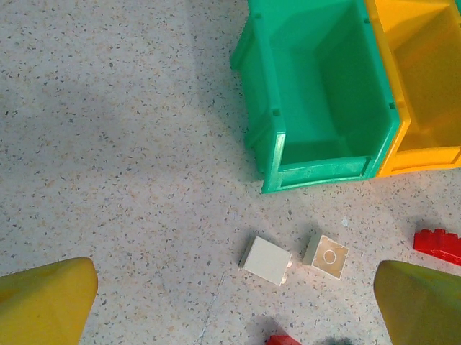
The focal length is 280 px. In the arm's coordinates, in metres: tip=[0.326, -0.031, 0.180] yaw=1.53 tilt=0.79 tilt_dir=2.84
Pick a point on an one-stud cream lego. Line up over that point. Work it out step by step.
One-stud cream lego: pixel (264, 259)
Where the gripper would land: (186, 260)
Error right in the image ≈ 0.068 m
Error up in the image ≈ 0.003 m
Image right, in the arm's axes = (cos(yaw), sin(yaw)) = (cos(1.53), sin(1.53)) = (0.041, 0.999)
Image up, in the arm's axes = (-sin(yaw), cos(yaw)) = (-0.999, 0.041)
Move = error right × image right + error up × image up = 0.068 × (0.041, 0.999) + 0.003 × (-0.999, 0.041) = (0.000, 0.068) m
New position = tip + move = (0.326, -0.031) + (0.000, 0.068) = (0.326, 0.037) m
Length of the move = √(0.000² + 0.068²) = 0.068 m
Lined up already (within 0.02 m)? 0.068 ≥ 0.02, so no
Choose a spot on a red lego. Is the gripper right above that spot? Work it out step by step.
Red lego: pixel (441, 244)
Where the gripper would land: (186, 260)
Error right in the image ≈ 0.255 m
Error up in the image ≈ 0.017 m
Image right, in the arm's axes = (cos(yaw), sin(yaw)) = (cos(1.53), sin(1.53)) = (0.041, 0.999)
Image up, in the arm's axes = (-sin(yaw), cos(yaw)) = (-0.999, 0.041)
Move = error right × image right + error up × image up = 0.255 × (0.041, 0.999) + 0.017 × (-0.999, 0.041) = (-0.007, 0.255) m
New position = tip + move = (0.326, -0.031) + (-0.007, 0.255) = (0.319, 0.224) m
Length of the move = √((-0.007)² + 0.255²) = 0.255 m
Lined up (within 0.02 m)? 0.255 ≥ 0.02, so no
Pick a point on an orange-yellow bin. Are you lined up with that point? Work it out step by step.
Orange-yellow bin: pixel (416, 32)
Where the gripper would land: (186, 260)
Error right in the image ≈ 0.254 m
Error up in the image ≈ 0.263 m
Image right, in the arm's axes = (cos(yaw), sin(yaw)) = (cos(1.53), sin(1.53)) = (0.041, 0.999)
Image up, in the arm's axes = (-sin(yaw), cos(yaw)) = (-0.999, 0.041)
Move = error right × image right + error up × image up = 0.254 × (0.041, 0.999) + 0.263 × (-0.999, 0.041) = (-0.252, 0.265) m
New position = tip + move = (0.326, -0.031) + (-0.252, 0.265) = (0.074, 0.234) m
Length of the move = √((-0.252)² + 0.265²) = 0.366 m
Lined up (within 0.02 m)? 0.366 ≥ 0.02, so no
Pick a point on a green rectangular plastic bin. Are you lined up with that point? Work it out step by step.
Green rectangular plastic bin: pixel (324, 122)
Where the gripper would land: (186, 260)
Error right in the image ≈ 0.147 m
Error up in the image ≈ 0.151 m
Image right, in the arm's axes = (cos(yaw), sin(yaw)) = (cos(1.53), sin(1.53)) = (0.041, 0.999)
Image up, in the arm's axes = (-sin(yaw), cos(yaw)) = (-0.999, 0.041)
Move = error right × image right + error up × image up = 0.147 × (0.041, 0.999) + 0.151 × (-0.999, 0.041) = (-0.145, 0.153) m
New position = tip + move = (0.326, -0.031) + (-0.145, 0.153) = (0.181, 0.122) m
Length of the move = √((-0.145)² + 0.153²) = 0.211 m
Lined up (within 0.02 m)? 0.211 ≥ 0.02, so no
